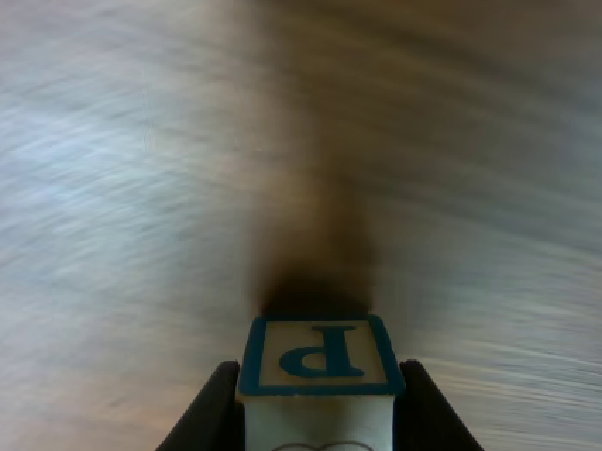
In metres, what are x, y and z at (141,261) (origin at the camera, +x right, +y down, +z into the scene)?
(-0.034, 0.008, 0.100)

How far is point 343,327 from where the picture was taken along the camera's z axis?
0.324ft

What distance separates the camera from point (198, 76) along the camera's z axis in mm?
76

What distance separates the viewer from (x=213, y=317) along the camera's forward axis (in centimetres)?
11.0

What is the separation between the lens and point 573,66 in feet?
0.245

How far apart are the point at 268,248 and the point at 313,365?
26 mm

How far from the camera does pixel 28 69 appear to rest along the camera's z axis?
75 millimetres

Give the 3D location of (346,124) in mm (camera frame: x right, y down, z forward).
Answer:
(8, -18, 81)

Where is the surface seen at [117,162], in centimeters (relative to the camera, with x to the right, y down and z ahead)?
(-3.4, -1.2, 8.6)

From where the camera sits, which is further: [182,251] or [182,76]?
[182,251]

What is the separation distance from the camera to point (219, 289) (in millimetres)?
105

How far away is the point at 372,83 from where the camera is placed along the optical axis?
7.7cm

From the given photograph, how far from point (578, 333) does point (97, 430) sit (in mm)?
140

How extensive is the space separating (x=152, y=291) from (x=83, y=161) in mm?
34

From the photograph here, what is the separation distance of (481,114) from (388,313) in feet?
0.172

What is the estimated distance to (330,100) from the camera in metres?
0.078

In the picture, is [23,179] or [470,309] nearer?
[23,179]

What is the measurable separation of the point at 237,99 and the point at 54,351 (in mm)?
84

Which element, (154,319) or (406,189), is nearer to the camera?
(406,189)

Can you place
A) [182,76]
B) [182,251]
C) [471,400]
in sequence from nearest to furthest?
[182,76] → [182,251] → [471,400]

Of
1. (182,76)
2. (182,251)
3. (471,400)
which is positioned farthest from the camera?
(471,400)

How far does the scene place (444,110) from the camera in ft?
0.260

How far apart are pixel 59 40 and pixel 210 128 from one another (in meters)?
0.026
